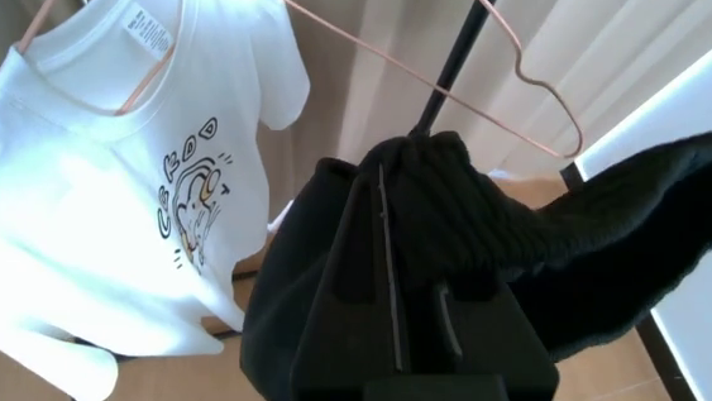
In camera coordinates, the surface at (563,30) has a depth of 83.9 centimetres.
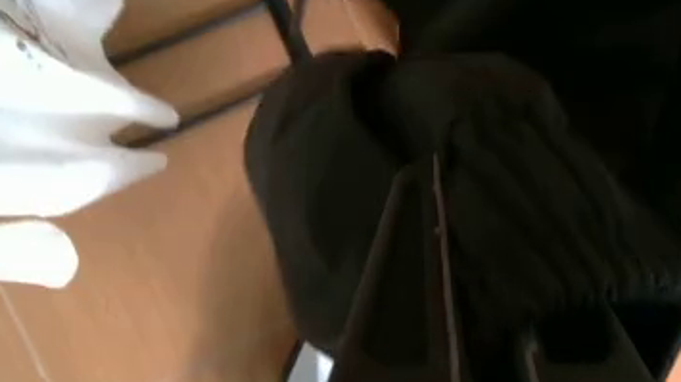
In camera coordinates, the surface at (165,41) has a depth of 125.4 centimetres.
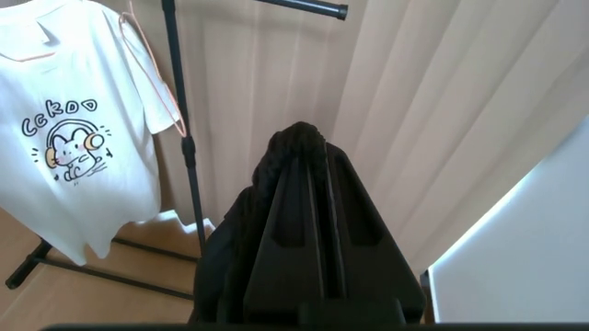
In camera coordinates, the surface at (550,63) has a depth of 69.2 centimetres.
